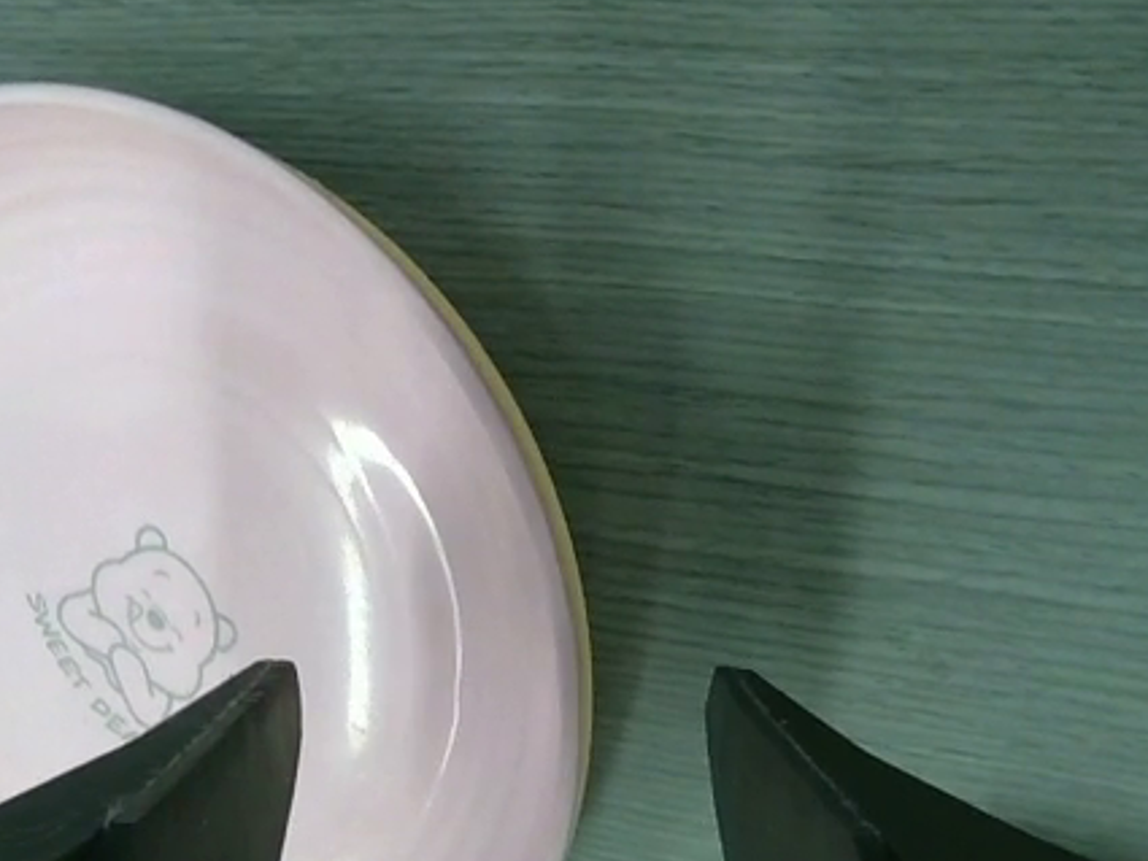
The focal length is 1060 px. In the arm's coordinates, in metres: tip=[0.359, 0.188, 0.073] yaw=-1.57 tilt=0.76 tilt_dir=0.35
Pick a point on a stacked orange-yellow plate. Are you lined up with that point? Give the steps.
Stacked orange-yellow plate: pixel (579, 681)
Where the gripper would land if lowered straight down: (547, 647)
Error right in the image ≈ 0.005 m
Error up in the image ≈ -0.005 m
Image right, in the arm's axes = (cos(yaw), sin(yaw)) = (cos(-1.57), sin(-1.57)) = (0.001, -1.000)
Image up, in the arm's axes = (-sin(yaw), cos(yaw)) = (1.000, 0.001)
Move = error right × image right + error up × image up = 0.005 × (0.001, -1.000) + (-0.005) × (1.000, 0.001) = (-0.005, -0.005) m
Goal = tip + move = (0.359, 0.188) + (-0.005, -0.005) = (0.354, 0.183) m
Length of the move = √((-0.005)² + (-0.005)²) = 0.007 m
Lined up (within 0.02 m)? 0.007 < 0.02, so yes
